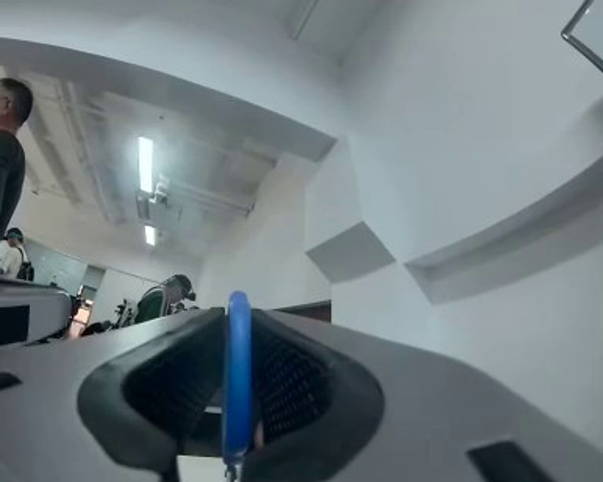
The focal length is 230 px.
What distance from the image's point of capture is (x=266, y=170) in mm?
2912

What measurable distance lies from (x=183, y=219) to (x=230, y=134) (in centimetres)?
246.7

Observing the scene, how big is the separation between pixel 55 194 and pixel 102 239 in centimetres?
162.8

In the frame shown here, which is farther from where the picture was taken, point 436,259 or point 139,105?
point 139,105

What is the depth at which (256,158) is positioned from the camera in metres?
2.694

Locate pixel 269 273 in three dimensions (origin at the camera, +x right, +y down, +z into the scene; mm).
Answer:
(-277, 296, 2109)

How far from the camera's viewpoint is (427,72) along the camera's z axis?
902 millimetres

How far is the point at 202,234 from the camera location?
4775 mm

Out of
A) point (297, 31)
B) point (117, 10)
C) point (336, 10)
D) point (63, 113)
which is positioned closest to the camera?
point (117, 10)

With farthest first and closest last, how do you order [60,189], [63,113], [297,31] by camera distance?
[60,189] > [63,113] > [297,31]

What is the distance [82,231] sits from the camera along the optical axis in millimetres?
4125

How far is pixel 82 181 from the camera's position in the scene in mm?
3311

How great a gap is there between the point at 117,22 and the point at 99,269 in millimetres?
5719

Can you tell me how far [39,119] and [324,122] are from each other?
4.288 m

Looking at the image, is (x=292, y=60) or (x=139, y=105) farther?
(x=139, y=105)

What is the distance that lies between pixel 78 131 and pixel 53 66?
106.11 inches

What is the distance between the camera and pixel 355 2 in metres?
1.178

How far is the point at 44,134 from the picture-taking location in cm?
213.9

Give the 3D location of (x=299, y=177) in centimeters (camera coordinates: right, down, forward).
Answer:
(-1.0, -56.8, 207.1)

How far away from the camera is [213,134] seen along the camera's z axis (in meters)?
2.415

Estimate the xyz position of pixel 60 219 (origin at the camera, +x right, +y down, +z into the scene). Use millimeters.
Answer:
(-5719, -230, 3824)

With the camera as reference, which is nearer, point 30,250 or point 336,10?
point 336,10

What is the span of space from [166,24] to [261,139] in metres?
0.972
